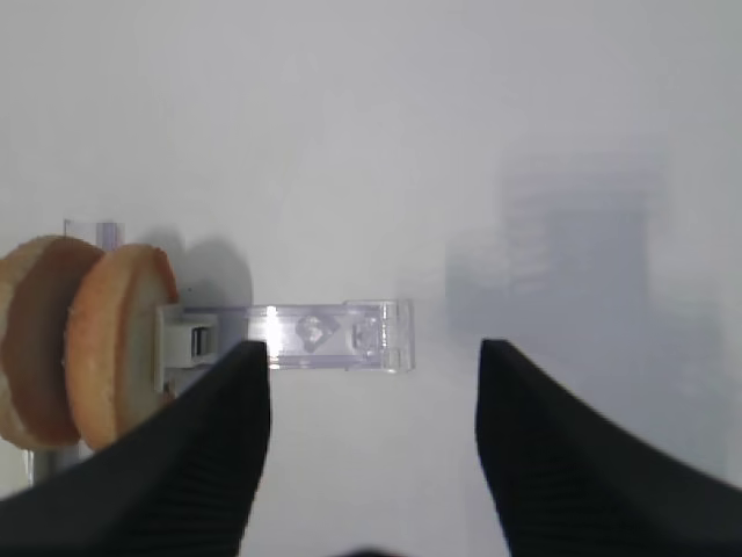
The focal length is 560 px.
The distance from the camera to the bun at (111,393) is 8.9 in.
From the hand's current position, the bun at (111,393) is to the left.
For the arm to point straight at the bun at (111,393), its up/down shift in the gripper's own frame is 2.5 in down.
